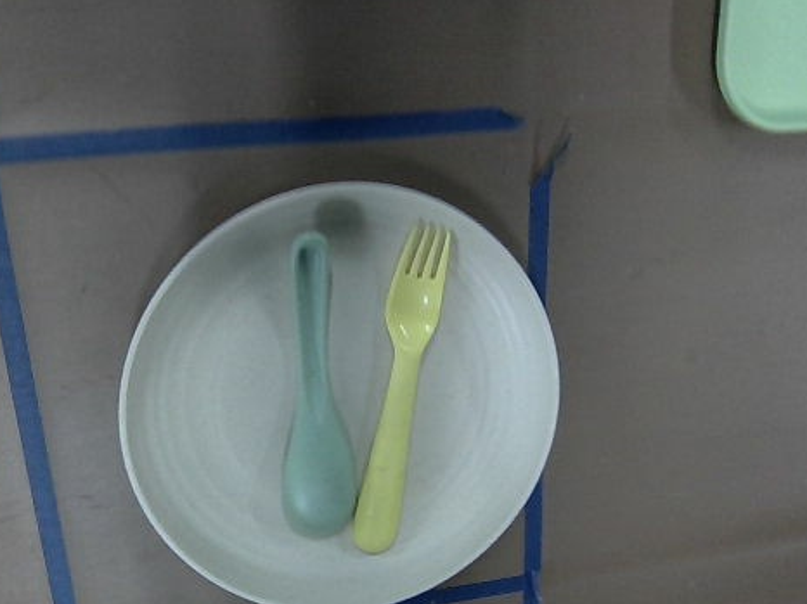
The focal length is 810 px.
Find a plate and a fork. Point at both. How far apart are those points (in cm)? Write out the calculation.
Plate: pixel (208, 372), depth ≈ 36.6 cm
Fork: pixel (413, 308), depth ≈ 36.4 cm
Gap in the image plane ≈ 9.6 cm
Depth gap = 36.6 − 36.4 = 0.2 cm
Distance = √(gap in the image plane² + depth gap²) = √(9.6² + 0.2²) = 9.6 cm
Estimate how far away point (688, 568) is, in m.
0.47
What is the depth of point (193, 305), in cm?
35.5
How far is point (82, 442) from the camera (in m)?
0.36
